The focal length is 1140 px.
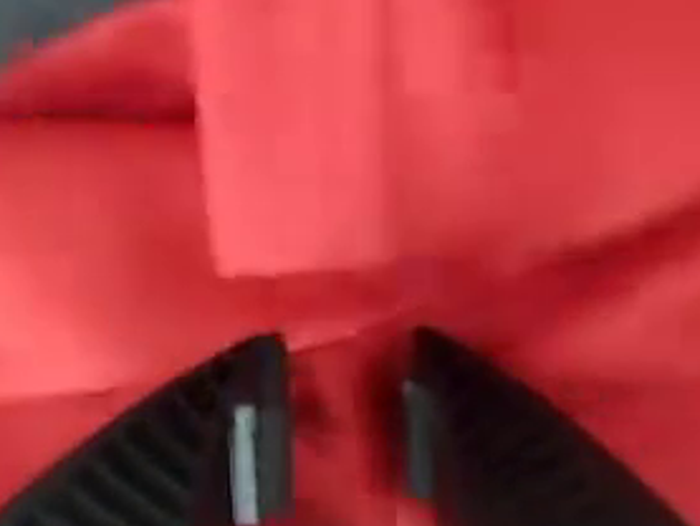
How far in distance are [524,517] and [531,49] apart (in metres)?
0.057

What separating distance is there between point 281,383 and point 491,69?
0.044m

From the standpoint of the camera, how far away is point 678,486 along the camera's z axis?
140 millimetres

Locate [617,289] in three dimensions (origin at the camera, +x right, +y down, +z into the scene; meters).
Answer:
(0.034, 0.003, 0.145)

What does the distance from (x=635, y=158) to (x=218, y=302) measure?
56 mm

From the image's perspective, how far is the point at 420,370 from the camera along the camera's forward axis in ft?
0.430

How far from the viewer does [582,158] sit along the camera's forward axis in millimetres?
141

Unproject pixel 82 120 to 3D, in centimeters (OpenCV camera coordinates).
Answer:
(-3.4, -1.8, 14.3)

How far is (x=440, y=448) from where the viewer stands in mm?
120

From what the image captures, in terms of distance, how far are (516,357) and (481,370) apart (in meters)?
0.022

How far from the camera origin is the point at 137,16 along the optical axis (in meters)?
0.132

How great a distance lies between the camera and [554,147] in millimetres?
140

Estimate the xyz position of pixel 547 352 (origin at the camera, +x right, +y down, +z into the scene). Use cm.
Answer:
(2.5, 1.2, 14.9)

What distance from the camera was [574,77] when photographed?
0.135 meters

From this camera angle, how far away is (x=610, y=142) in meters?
0.139

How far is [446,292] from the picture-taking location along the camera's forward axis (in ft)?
0.501
